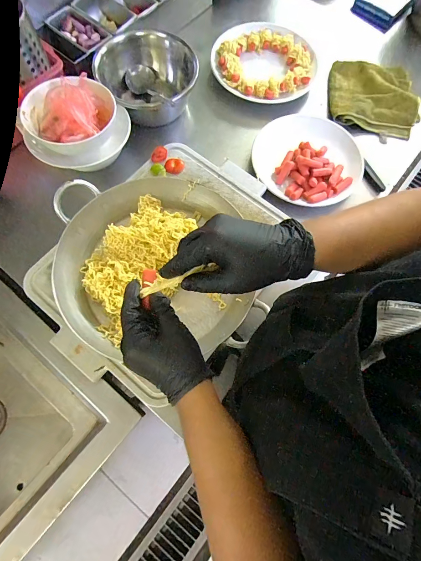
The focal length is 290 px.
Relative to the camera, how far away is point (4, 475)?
73.3cm

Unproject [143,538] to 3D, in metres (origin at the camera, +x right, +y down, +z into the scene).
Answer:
(-0.270, 1.037, 1.175)

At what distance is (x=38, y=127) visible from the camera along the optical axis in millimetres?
544

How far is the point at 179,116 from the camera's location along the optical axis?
0.69m

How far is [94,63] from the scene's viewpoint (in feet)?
1.94

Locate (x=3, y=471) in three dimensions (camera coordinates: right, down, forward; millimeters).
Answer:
(-520, 481, 737)

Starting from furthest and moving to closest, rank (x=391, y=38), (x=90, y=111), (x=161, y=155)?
(x=391, y=38)
(x=161, y=155)
(x=90, y=111)

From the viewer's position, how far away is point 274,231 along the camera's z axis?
27.6 cm

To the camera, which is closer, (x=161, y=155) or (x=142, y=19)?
(x=161, y=155)

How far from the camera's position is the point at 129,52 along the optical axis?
2.231 ft

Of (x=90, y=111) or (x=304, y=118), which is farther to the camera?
(x=304, y=118)

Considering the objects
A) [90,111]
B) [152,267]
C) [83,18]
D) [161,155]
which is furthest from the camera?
[83,18]

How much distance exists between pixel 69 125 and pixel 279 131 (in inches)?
16.84

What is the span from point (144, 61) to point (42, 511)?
3.009 feet

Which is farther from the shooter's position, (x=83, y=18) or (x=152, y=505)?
(x=152, y=505)

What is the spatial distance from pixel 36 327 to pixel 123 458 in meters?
1.01

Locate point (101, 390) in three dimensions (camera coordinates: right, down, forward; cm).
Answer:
(-18.7, 18.9, 50.2)

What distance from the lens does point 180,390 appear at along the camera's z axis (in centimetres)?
28.6

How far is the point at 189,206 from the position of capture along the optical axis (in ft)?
1.84

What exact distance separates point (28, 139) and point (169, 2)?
512 millimetres

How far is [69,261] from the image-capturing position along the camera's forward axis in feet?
1.63

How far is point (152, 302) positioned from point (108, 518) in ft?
4.25

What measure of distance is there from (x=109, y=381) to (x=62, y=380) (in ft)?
0.28
